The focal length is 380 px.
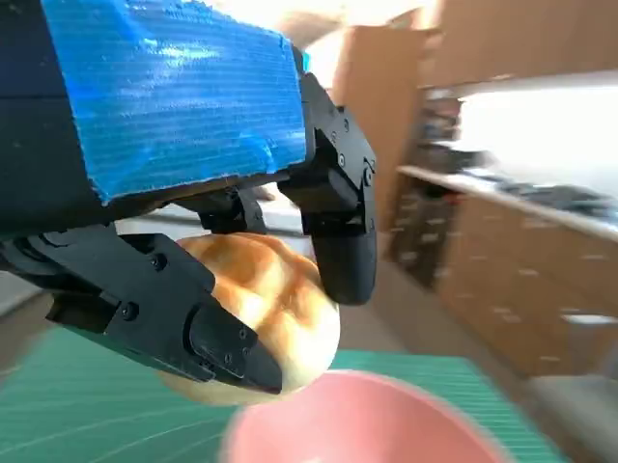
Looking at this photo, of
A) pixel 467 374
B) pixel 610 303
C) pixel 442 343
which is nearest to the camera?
pixel 467 374

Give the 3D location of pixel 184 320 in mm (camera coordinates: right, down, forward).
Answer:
(-28, 20, 87)

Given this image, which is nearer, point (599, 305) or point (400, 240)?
point (599, 305)

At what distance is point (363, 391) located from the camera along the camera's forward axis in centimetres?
32.1

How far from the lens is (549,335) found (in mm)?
1712

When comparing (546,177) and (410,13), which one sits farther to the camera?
(410,13)

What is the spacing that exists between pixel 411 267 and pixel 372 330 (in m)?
1.068

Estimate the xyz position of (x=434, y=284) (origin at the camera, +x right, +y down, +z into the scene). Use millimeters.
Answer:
(886, 353, 2656)

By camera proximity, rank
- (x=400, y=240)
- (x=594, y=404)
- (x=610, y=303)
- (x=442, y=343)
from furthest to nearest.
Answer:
(x=400, y=240) → (x=442, y=343) → (x=610, y=303) → (x=594, y=404)

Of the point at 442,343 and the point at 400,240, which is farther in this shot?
the point at 400,240

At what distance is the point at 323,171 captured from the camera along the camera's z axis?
117 millimetres

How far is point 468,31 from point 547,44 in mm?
764

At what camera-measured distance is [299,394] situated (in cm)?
30.2

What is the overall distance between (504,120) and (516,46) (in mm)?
452

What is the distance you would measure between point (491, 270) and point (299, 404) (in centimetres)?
208.1

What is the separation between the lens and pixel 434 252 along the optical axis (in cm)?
272.4

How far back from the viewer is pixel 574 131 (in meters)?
2.076

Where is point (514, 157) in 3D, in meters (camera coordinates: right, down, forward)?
(1.347, -0.498, 2.455)

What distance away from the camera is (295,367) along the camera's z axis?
5.03 inches

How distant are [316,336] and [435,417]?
0.223 metres

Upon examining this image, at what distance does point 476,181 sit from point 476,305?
0.858m

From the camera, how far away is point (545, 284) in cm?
177.1

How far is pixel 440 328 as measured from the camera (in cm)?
224.4
